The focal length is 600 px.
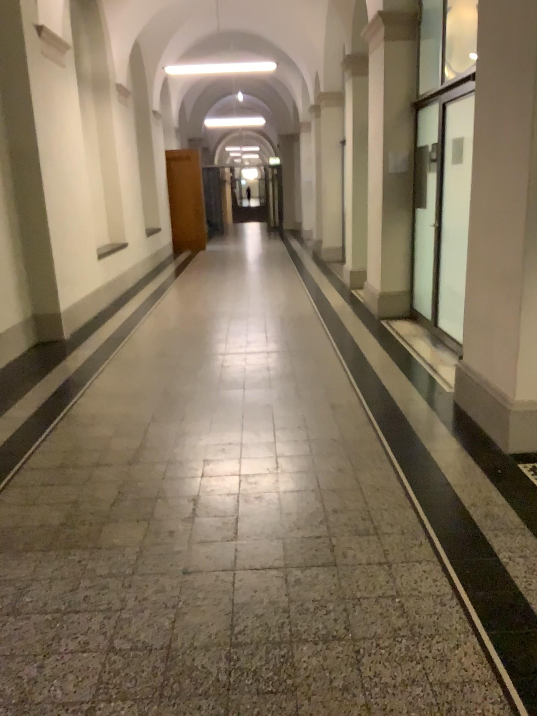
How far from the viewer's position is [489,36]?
9.93 feet

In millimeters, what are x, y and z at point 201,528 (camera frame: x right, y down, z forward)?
(-303, 766, 2656)

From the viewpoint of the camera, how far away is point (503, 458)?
3.14 metres

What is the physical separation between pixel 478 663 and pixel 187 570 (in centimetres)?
110

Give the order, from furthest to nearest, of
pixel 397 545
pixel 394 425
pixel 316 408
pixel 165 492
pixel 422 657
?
1. pixel 316 408
2. pixel 394 425
3. pixel 165 492
4. pixel 397 545
5. pixel 422 657

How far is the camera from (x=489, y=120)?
319cm

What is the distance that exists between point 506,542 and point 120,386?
3.11m

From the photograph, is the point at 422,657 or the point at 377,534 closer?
the point at 422,657

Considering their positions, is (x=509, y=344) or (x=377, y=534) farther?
(x=509, y=344)

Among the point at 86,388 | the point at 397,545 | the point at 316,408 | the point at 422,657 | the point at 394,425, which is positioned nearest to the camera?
the point at 422,657

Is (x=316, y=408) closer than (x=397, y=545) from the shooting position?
No

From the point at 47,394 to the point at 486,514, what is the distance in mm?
3186

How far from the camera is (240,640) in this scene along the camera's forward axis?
1.99 metres

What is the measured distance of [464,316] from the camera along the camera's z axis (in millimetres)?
3623

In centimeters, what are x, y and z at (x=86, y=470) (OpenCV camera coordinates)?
(-99, 62, 326)

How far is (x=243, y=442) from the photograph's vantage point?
3.54m

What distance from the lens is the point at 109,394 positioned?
14.7 feet

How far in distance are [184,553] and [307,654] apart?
2.44ft

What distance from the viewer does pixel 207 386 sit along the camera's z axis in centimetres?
455

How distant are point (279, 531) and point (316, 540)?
6.7 inches

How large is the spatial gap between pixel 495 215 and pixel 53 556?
2822 mm

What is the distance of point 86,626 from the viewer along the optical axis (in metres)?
2.08

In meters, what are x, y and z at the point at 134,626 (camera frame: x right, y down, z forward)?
(-0.47, 0.94, 2.08)
